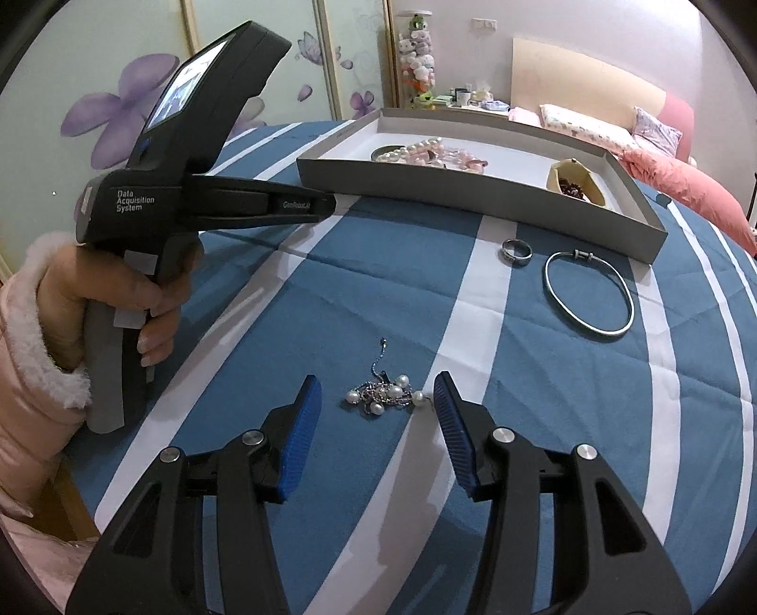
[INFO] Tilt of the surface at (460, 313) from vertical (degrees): 90
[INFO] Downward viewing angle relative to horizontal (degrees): 50
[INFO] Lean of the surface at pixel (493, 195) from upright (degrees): 3
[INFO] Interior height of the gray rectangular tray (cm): 3.2
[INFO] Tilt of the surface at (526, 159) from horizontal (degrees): 2
